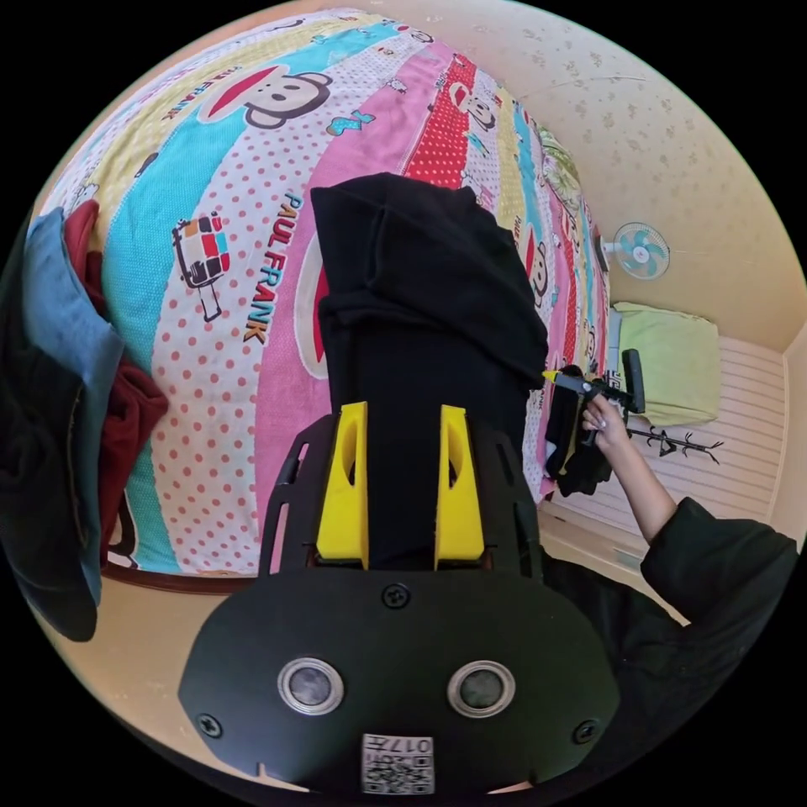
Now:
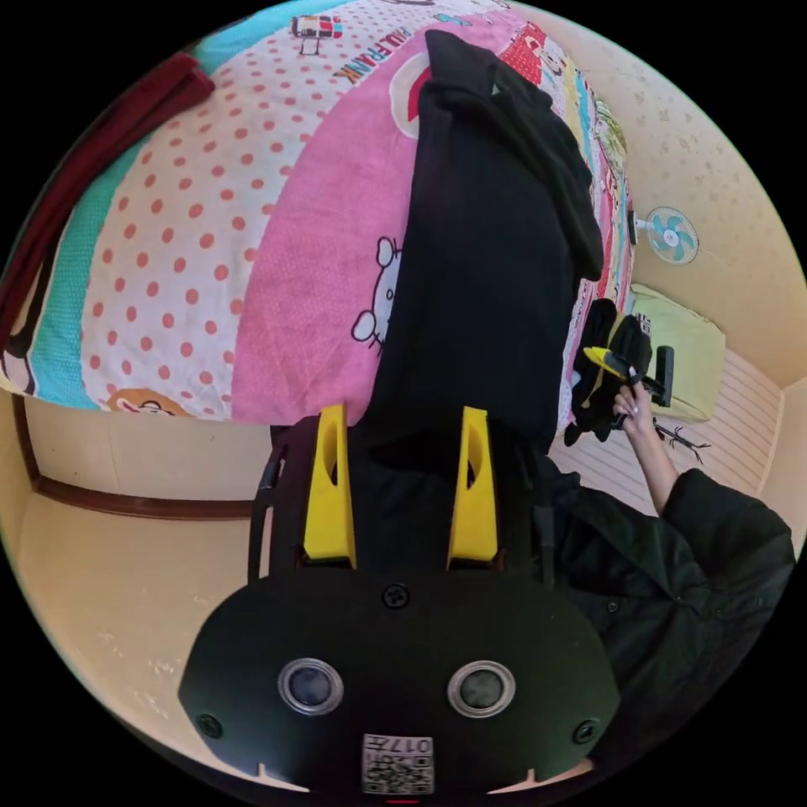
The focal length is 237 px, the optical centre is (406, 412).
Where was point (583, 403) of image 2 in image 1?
[560, 470]
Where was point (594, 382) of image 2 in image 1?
[568, 447]
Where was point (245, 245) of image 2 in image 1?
[249, 509]
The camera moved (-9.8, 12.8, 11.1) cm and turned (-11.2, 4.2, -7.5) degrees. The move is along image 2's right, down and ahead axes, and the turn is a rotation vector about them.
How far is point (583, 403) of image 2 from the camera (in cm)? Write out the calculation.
Same point in image 1: (560, 470)
Lens distortion: too large to triangulate
Depth by eye ≈ 53.3 cm
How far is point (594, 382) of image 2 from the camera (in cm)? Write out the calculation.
Same point in image 1: (568, 447)
Lens distortion: too large to triangulate
Depth by eye ≈ 50.1 cm
